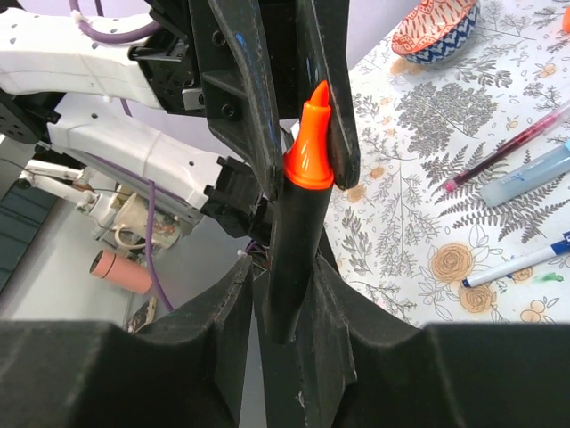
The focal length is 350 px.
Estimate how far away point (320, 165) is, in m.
0.10
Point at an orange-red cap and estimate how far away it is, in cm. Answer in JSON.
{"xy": [307, 168], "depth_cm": 10.3}
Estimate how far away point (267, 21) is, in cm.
14.6
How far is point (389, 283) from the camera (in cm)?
36.4
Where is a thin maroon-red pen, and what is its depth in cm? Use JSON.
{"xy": [550, 120], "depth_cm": 31.8}
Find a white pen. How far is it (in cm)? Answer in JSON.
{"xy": [535, 258], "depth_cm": 27.1}
